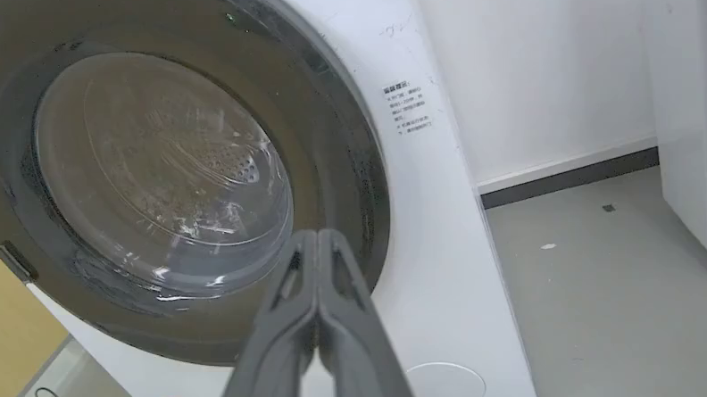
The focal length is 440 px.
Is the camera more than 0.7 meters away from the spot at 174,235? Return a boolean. false
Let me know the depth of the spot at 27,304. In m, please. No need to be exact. approximately 1.07 meters
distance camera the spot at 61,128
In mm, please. approximately 454 millimeters
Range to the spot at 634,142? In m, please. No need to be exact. approximately 0.91 meters
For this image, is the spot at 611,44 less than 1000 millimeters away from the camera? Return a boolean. true
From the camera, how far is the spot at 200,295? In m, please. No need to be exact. approximately 0.54 meters
